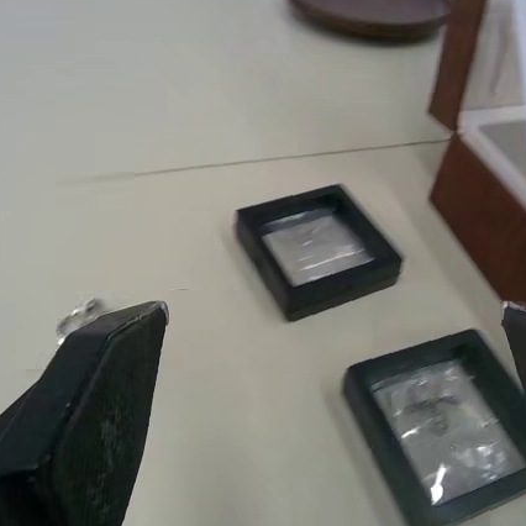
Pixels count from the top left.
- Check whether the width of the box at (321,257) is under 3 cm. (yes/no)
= no
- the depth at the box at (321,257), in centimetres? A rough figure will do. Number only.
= 26
